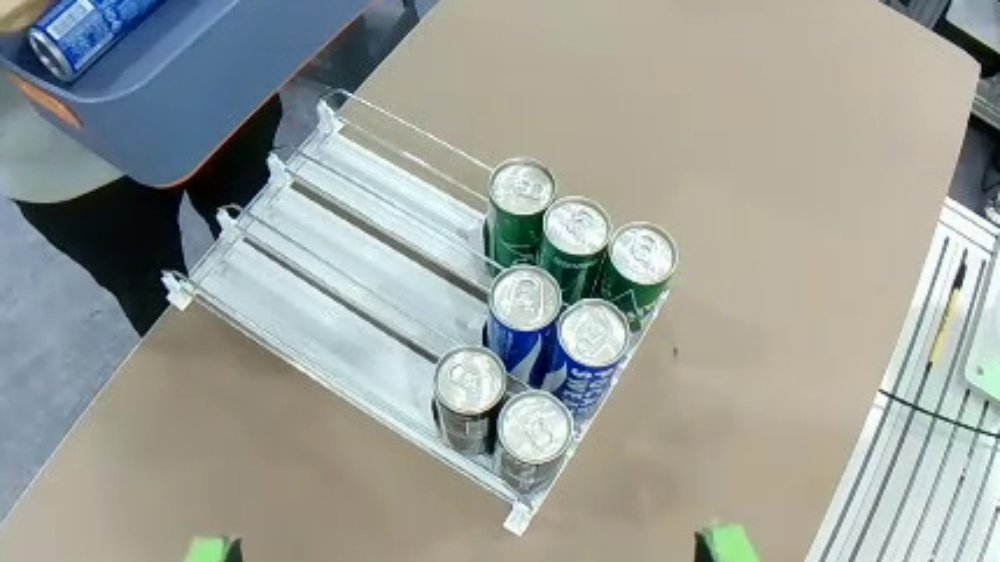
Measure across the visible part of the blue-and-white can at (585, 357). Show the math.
Actual size: about 4.7 cm
Edges: (555, 342), (615, 372)
Size in pixels = sqrt((615 - 555)^2 + (372 - 342)^2) = 67 px
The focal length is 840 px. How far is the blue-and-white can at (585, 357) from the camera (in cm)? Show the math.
Depth = focal length * actual size / size in pixels = 840 * 4.7 / 67 = 58.9 cm
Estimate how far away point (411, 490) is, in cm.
67.3
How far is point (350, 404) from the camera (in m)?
0.70
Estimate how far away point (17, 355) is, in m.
1.66
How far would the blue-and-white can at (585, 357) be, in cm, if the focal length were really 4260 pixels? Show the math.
Depth = focal length * actual size / size in pixels = 4260 * 4.7 / 67 = 298.8 cm
